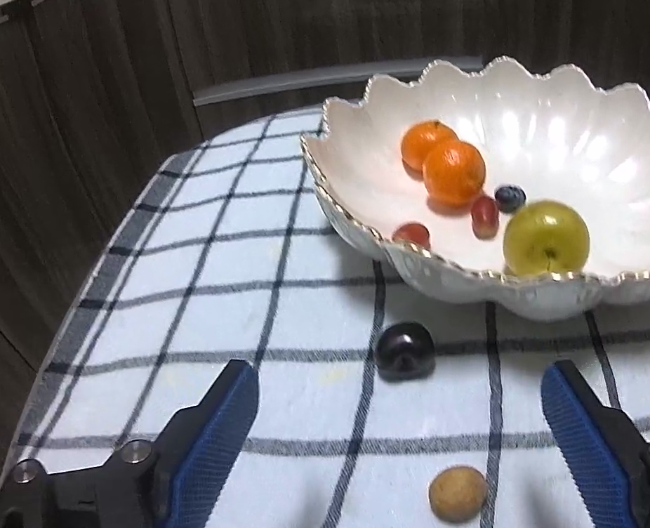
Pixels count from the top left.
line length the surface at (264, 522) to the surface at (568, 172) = 12.5in
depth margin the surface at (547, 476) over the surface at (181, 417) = 2.2in
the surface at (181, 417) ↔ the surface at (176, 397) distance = 5.4in
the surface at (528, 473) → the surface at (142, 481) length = 5.9in
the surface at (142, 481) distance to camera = 2.8in
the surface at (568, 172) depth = 11.7in
